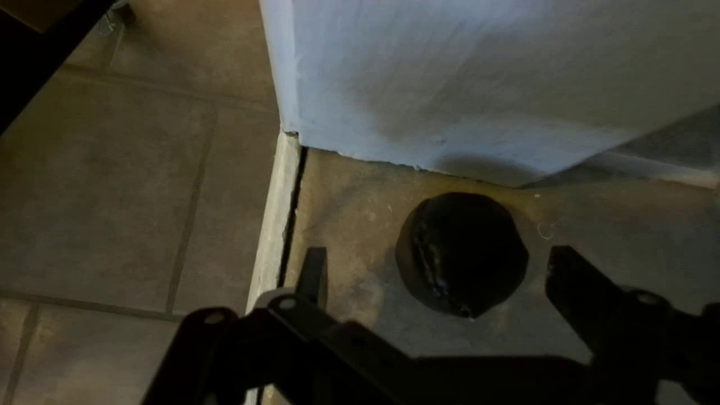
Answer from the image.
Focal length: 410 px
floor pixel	x=349, y=219
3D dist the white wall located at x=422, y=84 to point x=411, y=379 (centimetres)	8.8
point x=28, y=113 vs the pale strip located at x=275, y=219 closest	pale strip located at x=275, y=219
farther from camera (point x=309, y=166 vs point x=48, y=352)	point x=48, y=352
